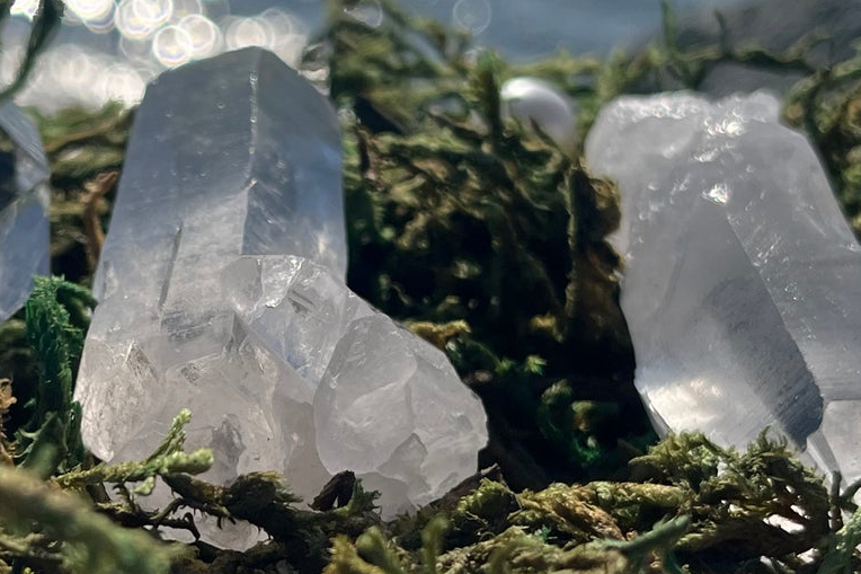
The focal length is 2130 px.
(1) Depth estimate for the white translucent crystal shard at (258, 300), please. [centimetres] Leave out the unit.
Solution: 14.9
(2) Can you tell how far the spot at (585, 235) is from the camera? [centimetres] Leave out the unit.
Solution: 17.2
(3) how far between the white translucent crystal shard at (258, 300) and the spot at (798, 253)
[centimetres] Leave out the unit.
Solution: 4.2
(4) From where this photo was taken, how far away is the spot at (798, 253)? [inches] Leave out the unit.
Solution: 6.3
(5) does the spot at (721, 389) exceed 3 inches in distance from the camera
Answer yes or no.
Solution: yes
